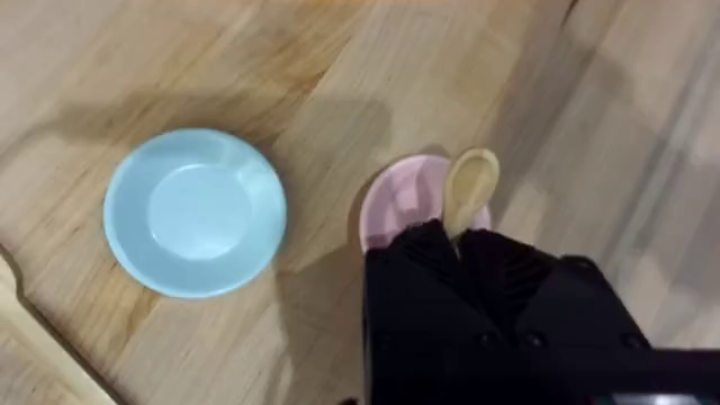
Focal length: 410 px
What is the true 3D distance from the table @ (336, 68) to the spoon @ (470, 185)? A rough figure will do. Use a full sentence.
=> A string stretched from the table @ (336, 68) to the spoon @ (470, 185) would measure 10 cm.
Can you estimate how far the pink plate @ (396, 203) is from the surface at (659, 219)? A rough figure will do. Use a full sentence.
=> The surface at (659, 219) and the pink plate @ (396, 203) are 21 cm apart.
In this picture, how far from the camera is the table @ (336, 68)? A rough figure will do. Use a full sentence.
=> Measured from the camera, the table @ (336, 68) is 22 cm away.
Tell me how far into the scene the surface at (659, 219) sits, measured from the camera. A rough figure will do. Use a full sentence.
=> The surface at (659, 219) appears at a camera distance of 29 cm.
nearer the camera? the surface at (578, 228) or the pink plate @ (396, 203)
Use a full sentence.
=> Looking at the surface at (578, 228) and the pink plate @ (396, 203), what sits nearer the lens is the pink plate @ (396, 203).
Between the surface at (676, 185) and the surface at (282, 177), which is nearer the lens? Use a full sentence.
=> Of the surface at (676, 185) and the surface at (282, 177), the one nearer the lens is the surface at (282, 177).
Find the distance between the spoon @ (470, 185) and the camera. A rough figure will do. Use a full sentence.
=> The photo places the spoon @ (470, 185) at a depth of 20 cm.
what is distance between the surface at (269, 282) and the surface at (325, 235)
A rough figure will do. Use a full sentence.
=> The surface at (325, 235) lies at a distance from the surface at (269, 282) of about 4 cm.
